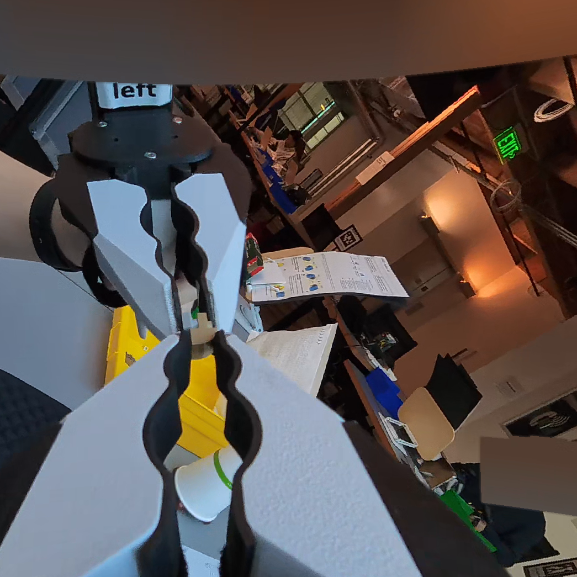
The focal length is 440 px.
Which is further off, the paper cup at (210, 483) or the surface at (179, 208)? Reply in plain English.

Looking at the paper cup at (210, 483) and the surface at (179, 208), the one further back is the paper cup at (210, 483).

How far is the surface at (15, 262) from where the picture was taken? Reply in plain English.

The surface at (15, 262) appears at a camera distance of 0.64 m.

How much extra distance from the camera does the surface at (576, 133) have compared with the surface at (569, 413)? Reply in plain English.

The depth offset of the surface at (576, 133) relative to the surface at (569, 413) is 1.02 m.

Say the depth of the surface at (343, 395). Reply in plain English.

The estimated depth of the surface at (343, 395) from the camera is 2.62 m.

camera to the surface at (277, 399) distance pls
Reply in plain English.

The range from the camera to the surface at (277, 399) is 0.10 m.

Find the depth of the surface at (497, 402). Reply in plain English.

The surface at (497, 402) is at a depth of 5.23 m.

